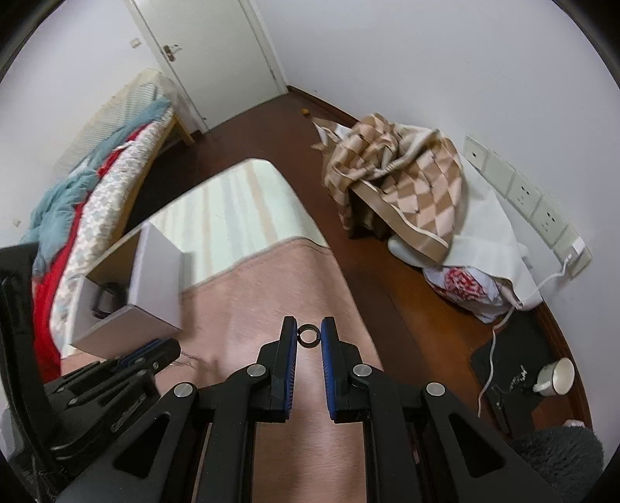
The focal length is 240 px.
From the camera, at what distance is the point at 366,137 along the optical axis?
558 mm

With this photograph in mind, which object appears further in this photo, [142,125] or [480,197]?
[142,125]

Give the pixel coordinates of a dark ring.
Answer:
[309, 336]

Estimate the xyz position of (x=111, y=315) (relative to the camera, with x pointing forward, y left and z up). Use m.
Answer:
(0.173, 0.194, -0.052)

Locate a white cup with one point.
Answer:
(554, 377)

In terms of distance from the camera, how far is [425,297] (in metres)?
0.593

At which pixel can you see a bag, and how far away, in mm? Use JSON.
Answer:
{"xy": [461, 286], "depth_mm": 413}

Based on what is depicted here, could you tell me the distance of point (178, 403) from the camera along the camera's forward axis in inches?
2.37

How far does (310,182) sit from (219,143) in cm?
107.8

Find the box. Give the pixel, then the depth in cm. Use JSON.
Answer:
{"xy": [128, 306], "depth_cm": 16.9}

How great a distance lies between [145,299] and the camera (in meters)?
0.186

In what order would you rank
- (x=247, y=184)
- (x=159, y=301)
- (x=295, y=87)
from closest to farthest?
(x=159, y=301), (x=247, y=184), (x=295, y=87)

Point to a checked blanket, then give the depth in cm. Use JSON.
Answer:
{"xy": [403, 194], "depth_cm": 55.4}

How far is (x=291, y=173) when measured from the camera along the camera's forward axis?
1068 mm

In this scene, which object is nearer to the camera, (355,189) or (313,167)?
(355,189)

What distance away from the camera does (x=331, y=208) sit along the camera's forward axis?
0.870 meters

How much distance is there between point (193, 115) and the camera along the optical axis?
1711mm

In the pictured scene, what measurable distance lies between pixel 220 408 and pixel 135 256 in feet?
0.963

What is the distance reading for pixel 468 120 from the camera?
1.361 ft

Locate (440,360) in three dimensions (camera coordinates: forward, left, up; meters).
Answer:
(0.493, -0.329, -0.244)

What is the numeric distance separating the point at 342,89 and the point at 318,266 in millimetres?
1183

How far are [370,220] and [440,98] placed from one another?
0.419 meters
